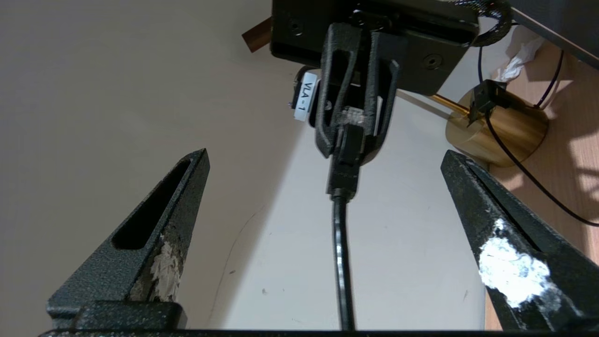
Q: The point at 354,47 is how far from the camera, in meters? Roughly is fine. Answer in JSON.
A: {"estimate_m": 0.14}
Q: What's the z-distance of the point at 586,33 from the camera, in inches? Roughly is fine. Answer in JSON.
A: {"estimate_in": 15}
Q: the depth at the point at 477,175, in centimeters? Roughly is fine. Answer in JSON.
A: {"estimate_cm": 10}
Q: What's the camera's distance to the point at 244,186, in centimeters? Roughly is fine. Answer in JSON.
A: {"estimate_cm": 39}
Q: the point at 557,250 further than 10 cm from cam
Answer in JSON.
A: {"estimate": false}
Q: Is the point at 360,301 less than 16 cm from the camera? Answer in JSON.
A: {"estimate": false}
